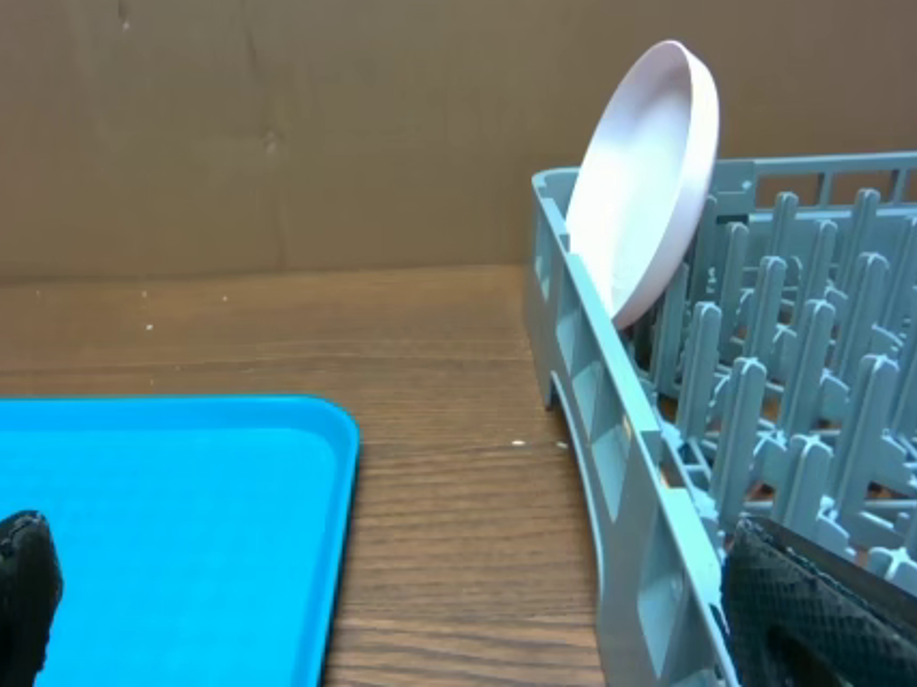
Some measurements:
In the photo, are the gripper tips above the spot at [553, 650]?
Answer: Yes.
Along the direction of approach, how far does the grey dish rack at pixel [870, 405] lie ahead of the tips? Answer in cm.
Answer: About 17 centimeters, forward only.
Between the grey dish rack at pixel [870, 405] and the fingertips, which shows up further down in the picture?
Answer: The fingertips are further down in the picture.
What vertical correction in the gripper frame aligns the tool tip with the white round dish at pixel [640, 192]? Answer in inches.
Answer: It's 2 inches down.
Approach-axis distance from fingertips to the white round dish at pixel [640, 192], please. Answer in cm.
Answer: About 38 centimeters, forward only.
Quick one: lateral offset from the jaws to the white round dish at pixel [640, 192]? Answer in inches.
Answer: That's 6 inches to the right.
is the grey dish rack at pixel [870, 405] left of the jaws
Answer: No
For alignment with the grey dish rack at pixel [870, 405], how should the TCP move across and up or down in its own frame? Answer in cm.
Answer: You'd move 20 centimeters to the right and 9 centimeters down.
